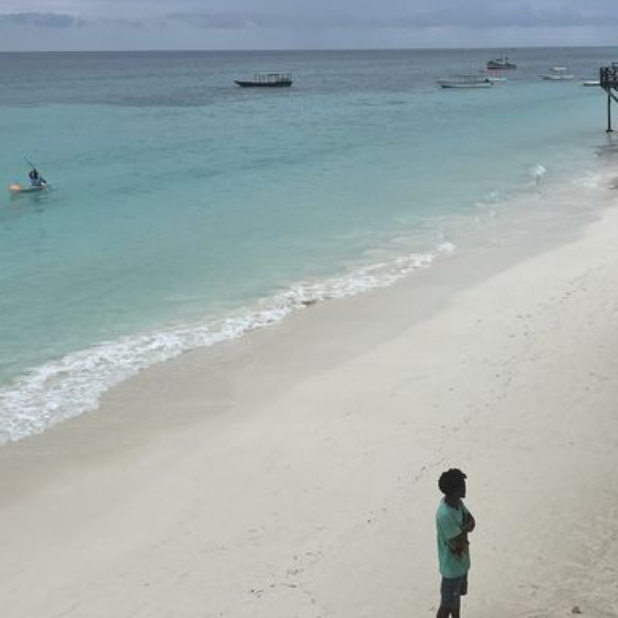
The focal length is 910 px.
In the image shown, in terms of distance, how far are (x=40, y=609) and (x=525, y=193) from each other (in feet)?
87.7

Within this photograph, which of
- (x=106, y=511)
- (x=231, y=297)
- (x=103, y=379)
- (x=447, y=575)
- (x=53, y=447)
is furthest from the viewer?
(x=231, y=297)

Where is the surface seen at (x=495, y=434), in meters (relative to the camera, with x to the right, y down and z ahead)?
(2.38, 1.60, 11.58)

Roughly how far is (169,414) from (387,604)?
6171 mm

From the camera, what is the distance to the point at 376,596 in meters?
8.41

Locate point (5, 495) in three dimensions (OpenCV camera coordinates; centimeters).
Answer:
(-369, 226, 1164)

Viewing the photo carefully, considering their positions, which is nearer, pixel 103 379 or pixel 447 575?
pixel 447 575

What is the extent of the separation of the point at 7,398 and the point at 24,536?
4879 millimetres

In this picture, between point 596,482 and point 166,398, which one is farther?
point 166,398

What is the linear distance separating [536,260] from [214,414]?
10.6m

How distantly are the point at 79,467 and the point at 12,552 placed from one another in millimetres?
2036

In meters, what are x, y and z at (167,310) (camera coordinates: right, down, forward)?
(-2.98, 0.01, 19.64)

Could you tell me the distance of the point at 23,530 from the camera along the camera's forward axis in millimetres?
10722

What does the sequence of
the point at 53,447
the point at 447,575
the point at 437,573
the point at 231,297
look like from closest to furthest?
the point at 447,575, the point at 437,573, the point at 53,447, the point at 231,297

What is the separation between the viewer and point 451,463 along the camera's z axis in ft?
35.7

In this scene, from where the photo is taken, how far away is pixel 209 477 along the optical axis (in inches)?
449

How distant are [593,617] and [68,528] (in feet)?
19.2

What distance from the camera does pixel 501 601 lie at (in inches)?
316

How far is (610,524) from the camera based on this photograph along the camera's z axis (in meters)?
9.04

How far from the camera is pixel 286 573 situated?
900cm

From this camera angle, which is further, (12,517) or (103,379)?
(103,379)

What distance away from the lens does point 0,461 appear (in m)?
12.6

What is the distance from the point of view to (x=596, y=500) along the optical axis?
956 centimetres
